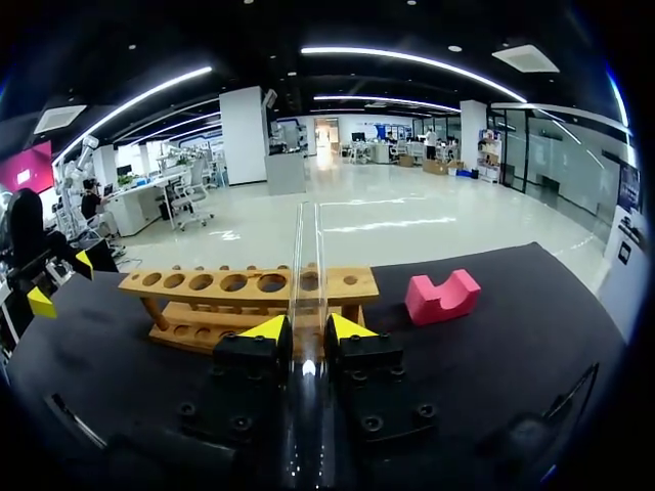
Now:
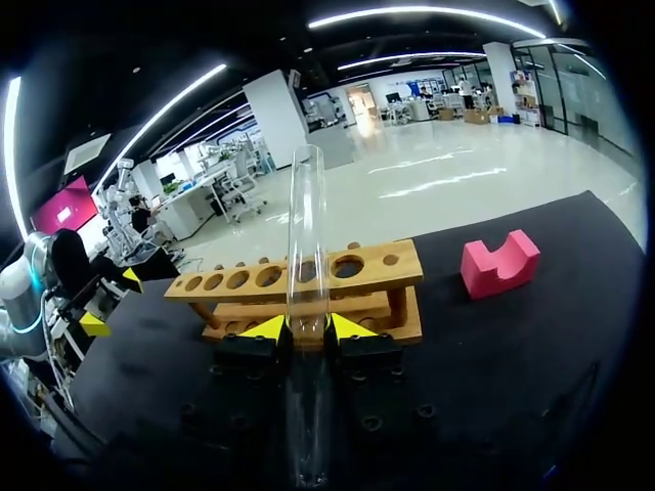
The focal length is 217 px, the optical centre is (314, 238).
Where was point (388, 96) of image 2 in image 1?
[353, 134]
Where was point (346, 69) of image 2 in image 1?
[321, 100]
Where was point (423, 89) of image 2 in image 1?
[389, 133]
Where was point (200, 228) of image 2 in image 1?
[144, 228]
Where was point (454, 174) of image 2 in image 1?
[402, 218]
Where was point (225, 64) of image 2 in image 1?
[211, 68]
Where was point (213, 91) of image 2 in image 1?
[191, 91]
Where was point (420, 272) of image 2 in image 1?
[376, 292]
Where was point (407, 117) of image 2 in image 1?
[367, 157]
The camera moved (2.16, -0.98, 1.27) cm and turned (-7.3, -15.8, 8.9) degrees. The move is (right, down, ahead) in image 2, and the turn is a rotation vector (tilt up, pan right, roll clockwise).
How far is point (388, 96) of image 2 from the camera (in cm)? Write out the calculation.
Same point in image 1: (353, 134)
Lens distortion: too large to triangulate
Estimated depth ~ 513.9 cm
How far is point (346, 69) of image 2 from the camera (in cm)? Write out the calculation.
Same point in image 1: (321, 100)
Lens distortion: too large to triangulate
Estimated depth ~ 475.1 cm
